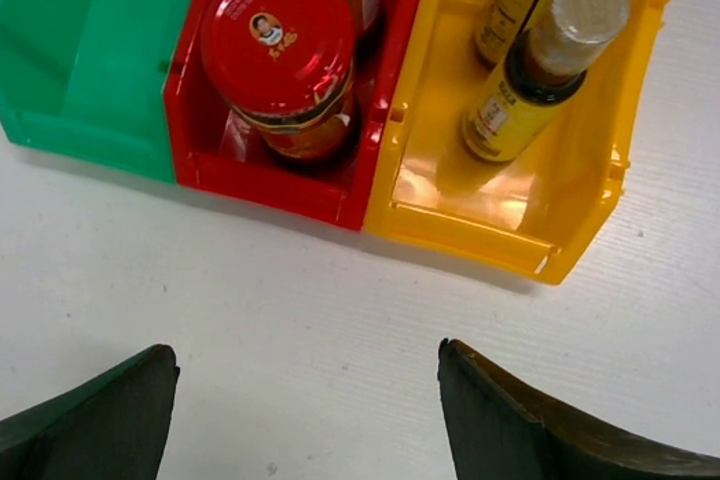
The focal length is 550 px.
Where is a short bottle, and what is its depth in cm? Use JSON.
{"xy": [540, 73], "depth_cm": 22.7}
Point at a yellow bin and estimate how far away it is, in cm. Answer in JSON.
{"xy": [525, 217], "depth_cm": 34.1}
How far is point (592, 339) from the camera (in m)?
0.336
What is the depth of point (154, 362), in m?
0.130
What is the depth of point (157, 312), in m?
0.369
